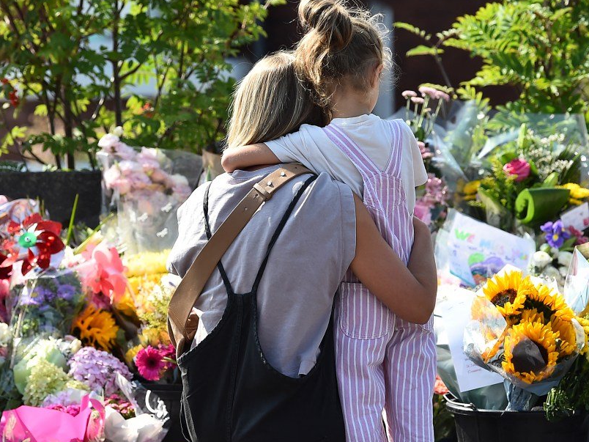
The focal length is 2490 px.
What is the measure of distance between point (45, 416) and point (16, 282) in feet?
4.37

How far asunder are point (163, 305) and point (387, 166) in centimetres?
259

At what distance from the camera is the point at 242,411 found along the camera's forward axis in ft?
23.3

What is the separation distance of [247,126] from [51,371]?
2.19m

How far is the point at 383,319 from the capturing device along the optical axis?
7360 mm

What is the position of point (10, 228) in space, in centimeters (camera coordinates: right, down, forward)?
(-118, 3, 1037)

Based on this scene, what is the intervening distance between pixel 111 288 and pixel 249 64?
867cm

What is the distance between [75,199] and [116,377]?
204cm

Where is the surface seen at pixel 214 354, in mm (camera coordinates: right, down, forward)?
(-232, 386, 7194)

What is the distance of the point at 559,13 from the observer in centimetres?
1213

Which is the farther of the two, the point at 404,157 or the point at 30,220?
the point at 30,220

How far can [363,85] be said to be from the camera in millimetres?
7385

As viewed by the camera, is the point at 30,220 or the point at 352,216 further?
the point at 30,220

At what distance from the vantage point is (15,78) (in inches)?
505

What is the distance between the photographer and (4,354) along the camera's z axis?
986 cm

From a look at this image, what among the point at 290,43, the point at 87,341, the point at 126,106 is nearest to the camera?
the point at 87,341

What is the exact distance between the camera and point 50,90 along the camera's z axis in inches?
507

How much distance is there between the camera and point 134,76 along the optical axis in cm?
1324

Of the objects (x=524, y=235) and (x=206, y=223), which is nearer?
(x=206, y=223)

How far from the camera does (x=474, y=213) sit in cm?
1127

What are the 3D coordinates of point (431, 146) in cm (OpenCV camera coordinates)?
(63, -34, 1149)

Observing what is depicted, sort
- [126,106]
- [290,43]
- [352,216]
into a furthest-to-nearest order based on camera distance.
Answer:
1. [290,43]
2. [126,106]
3. [352,216]

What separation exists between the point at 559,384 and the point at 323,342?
1.05 metres
